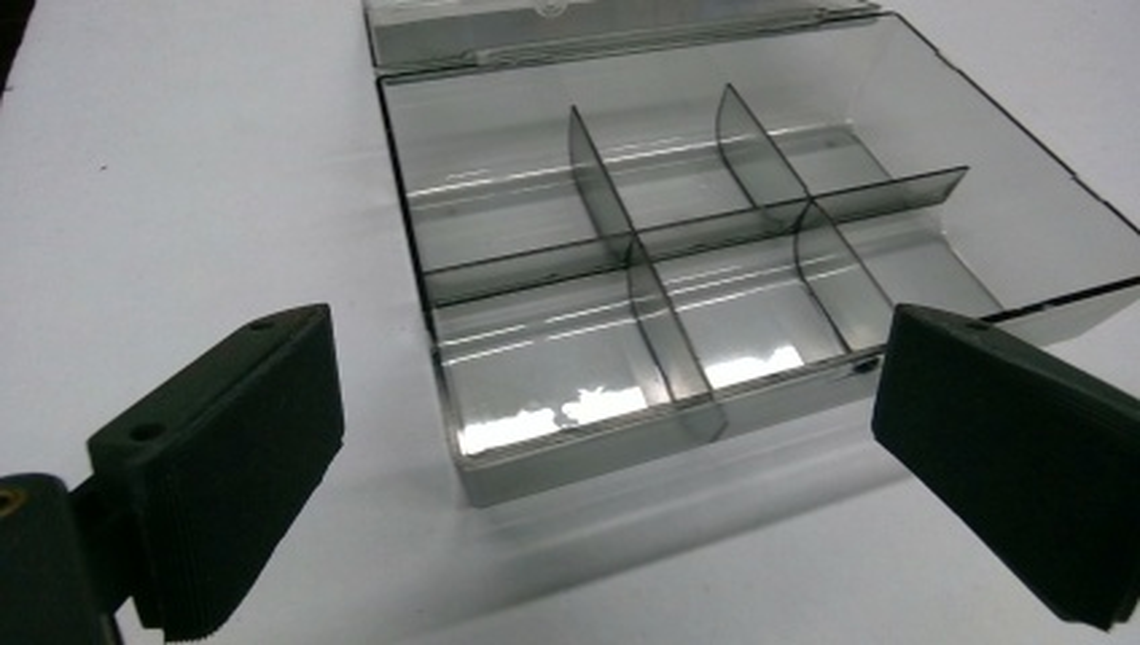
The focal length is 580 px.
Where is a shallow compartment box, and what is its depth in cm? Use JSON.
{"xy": [705, 176], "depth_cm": 21.5}
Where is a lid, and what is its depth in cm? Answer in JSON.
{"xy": [428, 33], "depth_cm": 25.1}
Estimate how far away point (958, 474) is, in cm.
7.8
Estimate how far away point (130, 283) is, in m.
0.176
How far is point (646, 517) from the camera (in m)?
0.146
